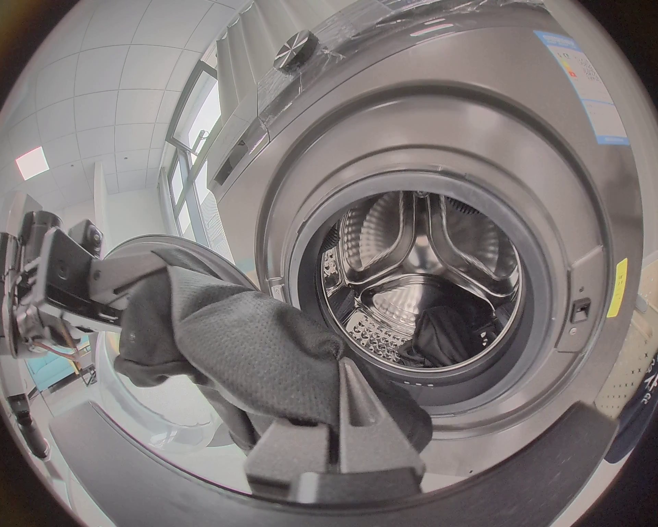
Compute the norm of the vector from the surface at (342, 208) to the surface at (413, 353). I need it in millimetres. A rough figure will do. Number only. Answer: 366
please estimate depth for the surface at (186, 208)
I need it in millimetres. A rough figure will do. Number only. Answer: 2149
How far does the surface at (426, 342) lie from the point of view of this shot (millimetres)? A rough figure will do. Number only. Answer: 324
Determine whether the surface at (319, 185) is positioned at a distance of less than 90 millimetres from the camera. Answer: Nope.
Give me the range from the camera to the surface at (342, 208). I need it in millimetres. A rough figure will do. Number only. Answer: 171
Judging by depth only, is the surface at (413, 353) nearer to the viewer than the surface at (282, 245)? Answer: Nope.
